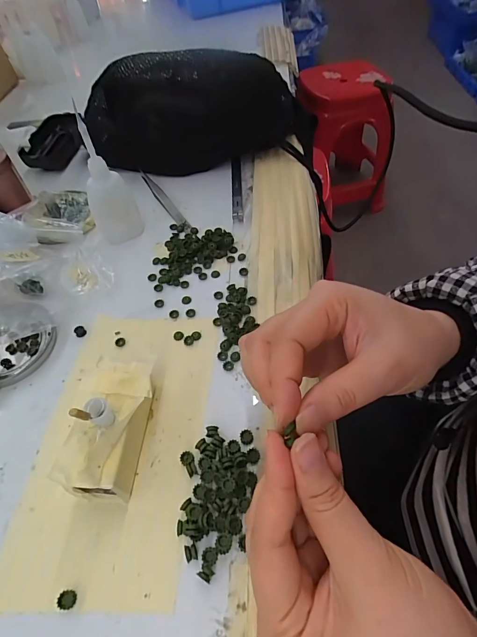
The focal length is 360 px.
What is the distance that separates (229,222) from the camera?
37.5 cm

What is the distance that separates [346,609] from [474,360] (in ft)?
0.56

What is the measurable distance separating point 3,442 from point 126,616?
0.460ft

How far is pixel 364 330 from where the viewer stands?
0.19 m

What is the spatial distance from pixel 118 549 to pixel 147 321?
166mm

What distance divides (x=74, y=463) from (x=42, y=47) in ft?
2.62

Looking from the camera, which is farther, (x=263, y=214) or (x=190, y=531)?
(x=263, y=214)

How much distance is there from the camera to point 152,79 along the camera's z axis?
0.41 meters

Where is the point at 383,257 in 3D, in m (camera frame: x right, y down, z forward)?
(0.732, -0.305, 1.828)

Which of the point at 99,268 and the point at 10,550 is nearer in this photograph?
the point at 10,550

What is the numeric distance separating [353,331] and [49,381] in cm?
22.9

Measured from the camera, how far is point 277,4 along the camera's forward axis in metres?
0.88

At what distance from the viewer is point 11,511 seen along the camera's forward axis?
227 mm

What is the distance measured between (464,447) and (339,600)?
20.5 cm

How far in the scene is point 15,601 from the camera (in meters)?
0.20

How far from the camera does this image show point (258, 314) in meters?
0.30

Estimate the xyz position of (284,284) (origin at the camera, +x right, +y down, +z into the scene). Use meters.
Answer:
(0.040, -0.030, 0.318)

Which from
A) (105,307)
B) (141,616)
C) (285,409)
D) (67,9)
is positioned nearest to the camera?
(285,409)

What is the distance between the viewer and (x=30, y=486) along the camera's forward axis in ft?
0.77

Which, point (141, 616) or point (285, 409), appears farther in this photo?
point (141, 616)

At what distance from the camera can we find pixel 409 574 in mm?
143

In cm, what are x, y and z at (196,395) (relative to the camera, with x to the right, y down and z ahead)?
(-3.1, 5.6, 26.6)

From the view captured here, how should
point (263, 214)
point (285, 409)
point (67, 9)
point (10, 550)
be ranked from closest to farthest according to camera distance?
point (285, 409)
point (10, 550)
point (263, 214)
point (67, 9)
